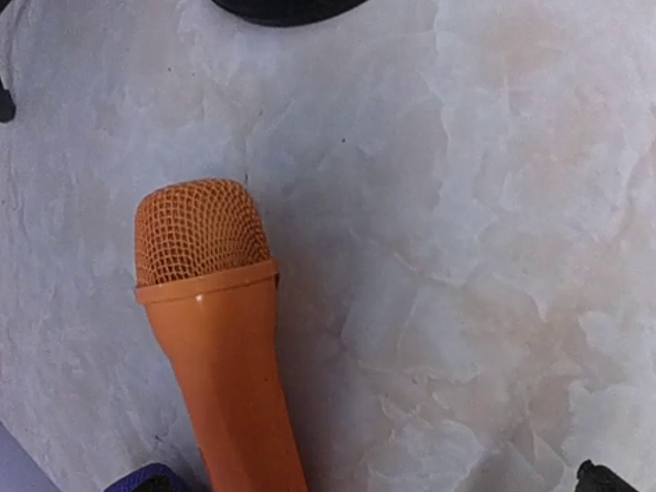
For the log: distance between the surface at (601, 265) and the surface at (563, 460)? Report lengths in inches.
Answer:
It comes to 2.4 inches.
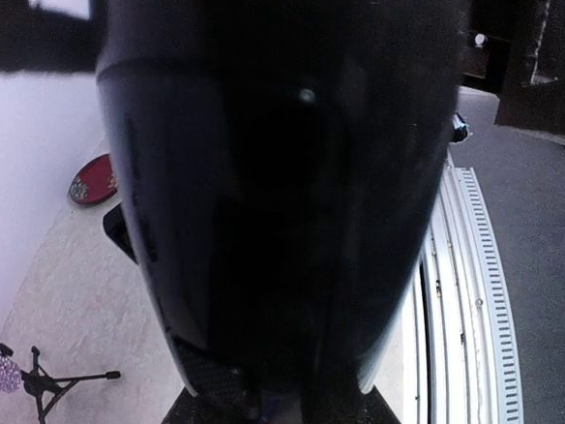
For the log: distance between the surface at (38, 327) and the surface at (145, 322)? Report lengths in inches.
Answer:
It comes to 9.1 inches.
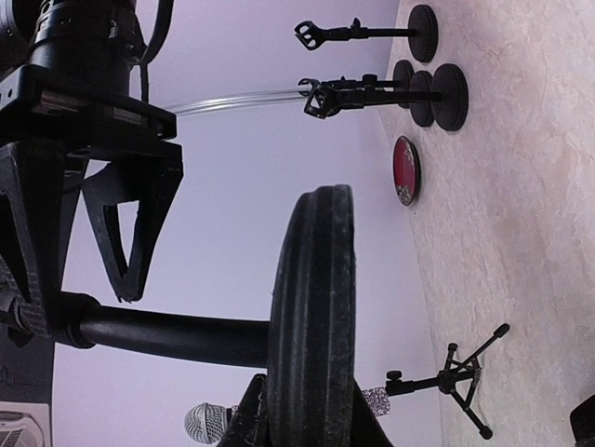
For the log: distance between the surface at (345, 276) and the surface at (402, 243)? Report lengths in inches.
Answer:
It comes to 28.3 inches.
